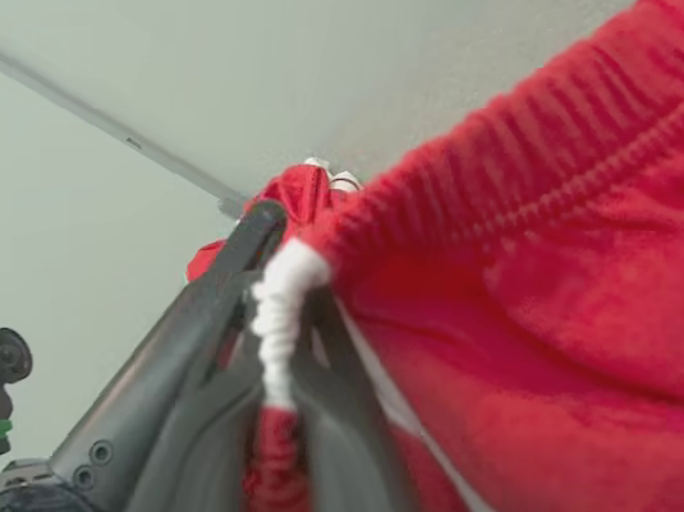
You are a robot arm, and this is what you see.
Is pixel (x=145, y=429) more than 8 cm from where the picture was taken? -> Yes
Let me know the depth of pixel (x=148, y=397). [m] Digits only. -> 0.140
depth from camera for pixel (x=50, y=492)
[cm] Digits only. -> 13.1
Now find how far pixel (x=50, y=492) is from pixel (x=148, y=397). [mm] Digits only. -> 29
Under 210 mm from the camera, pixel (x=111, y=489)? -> Yes
